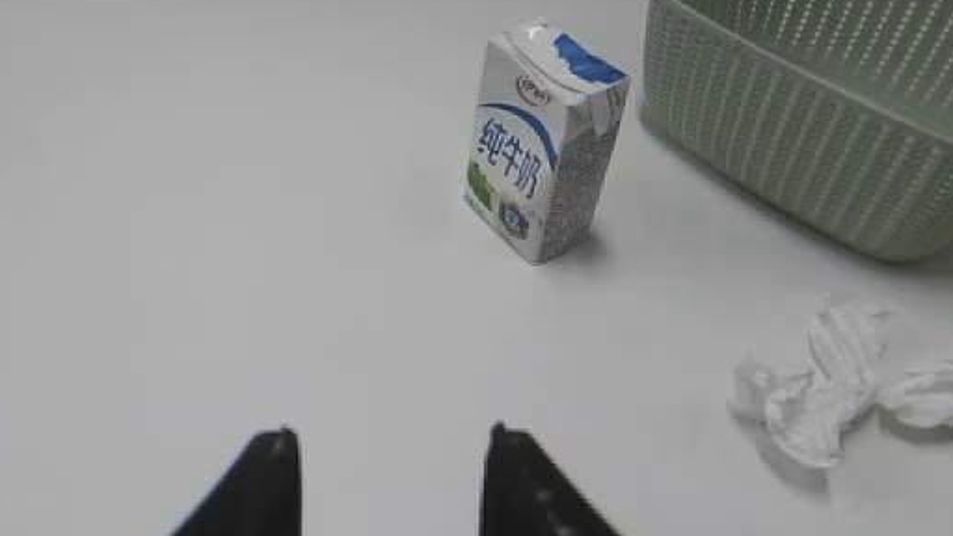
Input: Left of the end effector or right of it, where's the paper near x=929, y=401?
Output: right
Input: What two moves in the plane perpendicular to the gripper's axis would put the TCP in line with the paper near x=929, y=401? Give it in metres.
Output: right 0.250; down 0.136
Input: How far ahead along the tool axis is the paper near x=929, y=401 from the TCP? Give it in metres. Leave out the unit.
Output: 0.273
